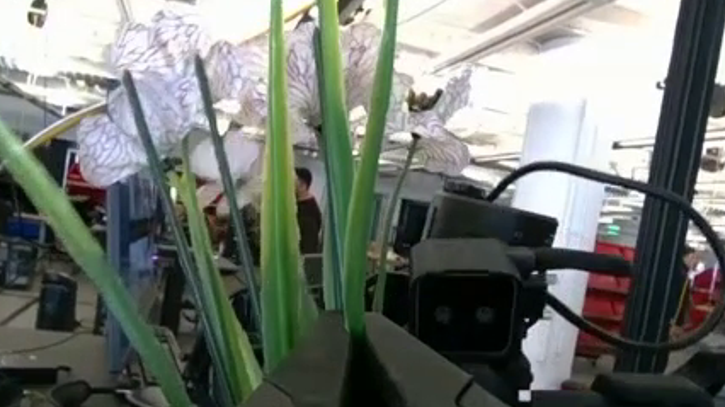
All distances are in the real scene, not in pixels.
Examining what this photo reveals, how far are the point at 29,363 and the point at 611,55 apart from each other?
4438 mm

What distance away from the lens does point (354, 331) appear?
95mm

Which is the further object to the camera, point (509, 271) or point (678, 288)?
point (678, 288)

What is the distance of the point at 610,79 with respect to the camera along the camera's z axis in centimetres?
436.3

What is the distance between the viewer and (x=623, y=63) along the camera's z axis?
435.3cm

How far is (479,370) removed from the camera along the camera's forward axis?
251 mm

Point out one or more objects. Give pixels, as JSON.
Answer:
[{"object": "blossoms", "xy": [179, 89]}]

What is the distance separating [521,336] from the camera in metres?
0.255

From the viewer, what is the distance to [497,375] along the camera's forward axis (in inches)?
9.87

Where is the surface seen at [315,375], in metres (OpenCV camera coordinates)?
(-0.006, 0.024, 0.074)

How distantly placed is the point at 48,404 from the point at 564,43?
442.6 centimetres

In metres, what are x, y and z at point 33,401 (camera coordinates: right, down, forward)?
(-0.533, 0.319, 0.819)

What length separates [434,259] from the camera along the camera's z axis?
0.839 ft

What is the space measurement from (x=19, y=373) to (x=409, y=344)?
1.025 metres

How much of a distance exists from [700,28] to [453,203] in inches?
17.60

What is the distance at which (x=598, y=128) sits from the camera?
13.341 feet
